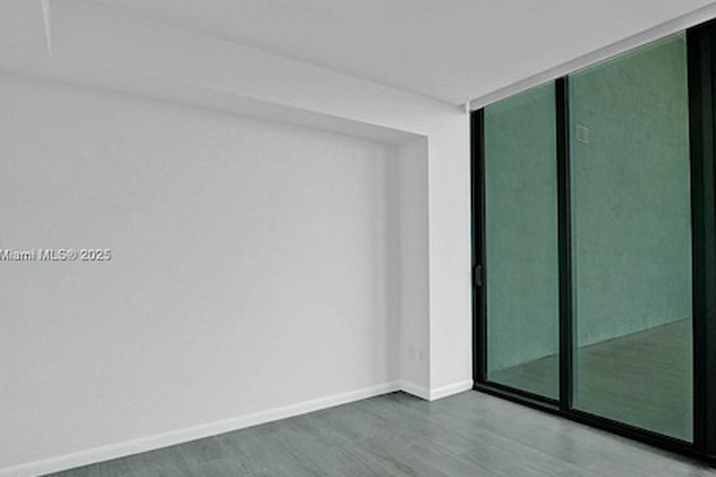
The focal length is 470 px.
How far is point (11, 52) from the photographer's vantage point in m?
2.61

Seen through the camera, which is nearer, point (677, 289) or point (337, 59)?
point (677, 289)

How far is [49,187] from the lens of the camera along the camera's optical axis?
2.93m

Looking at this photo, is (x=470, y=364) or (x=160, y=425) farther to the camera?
(x=470, y=364)

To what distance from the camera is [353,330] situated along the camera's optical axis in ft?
13.1

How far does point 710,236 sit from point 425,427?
222 centimetres

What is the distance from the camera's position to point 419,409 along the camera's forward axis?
3660 mm

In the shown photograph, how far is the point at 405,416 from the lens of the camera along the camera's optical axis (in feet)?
11.6

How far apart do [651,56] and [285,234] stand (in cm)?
284

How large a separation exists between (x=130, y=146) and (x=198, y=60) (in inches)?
27.7

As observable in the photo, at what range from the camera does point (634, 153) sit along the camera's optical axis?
9.89 ft

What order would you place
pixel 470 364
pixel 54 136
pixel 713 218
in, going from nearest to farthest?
pixel 713 218 < pixel 54 136 < pixel 470 364

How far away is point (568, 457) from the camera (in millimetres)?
2662

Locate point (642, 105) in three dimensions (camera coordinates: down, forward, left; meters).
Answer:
(-0.90, 2.97, -1.92)

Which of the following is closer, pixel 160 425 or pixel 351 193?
pixel 160 425

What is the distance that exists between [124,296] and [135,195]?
25.2 inches

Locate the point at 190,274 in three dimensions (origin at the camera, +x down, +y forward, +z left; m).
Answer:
(0.25, 3.31, 1.11)

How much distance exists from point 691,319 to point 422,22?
7.87ft

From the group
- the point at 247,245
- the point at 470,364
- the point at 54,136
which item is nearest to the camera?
the point at 54,136

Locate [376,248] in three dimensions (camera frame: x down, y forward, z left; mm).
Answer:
(96, 4133, -185)

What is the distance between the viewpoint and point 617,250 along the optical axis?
311cm

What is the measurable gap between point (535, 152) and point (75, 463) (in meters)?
3.83

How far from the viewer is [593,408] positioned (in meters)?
3.17
